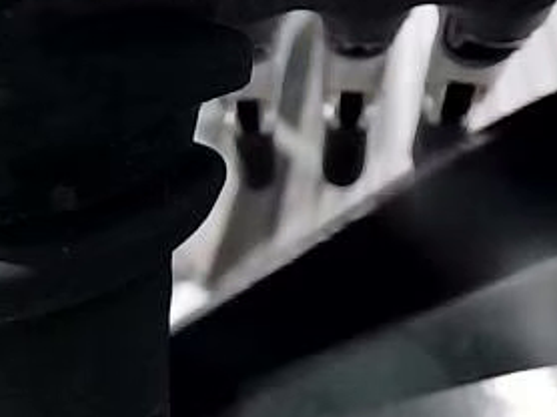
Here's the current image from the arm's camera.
the spot at pixel <113, 131> distance from the spot at pixel <169, 55> (mm) ... 19
the spot at pixel <203, 189> distance from the spot at pixel <505, 53> (mm) ... 91
the spot at pixel <457, 85> distance from the spot at pixel <141, 383> (mm) ... 108
the spot at pixel <457, 85> camera distance (mm) ... 147
the spot at pixel <169, 55> z-depth (mm) ... 59
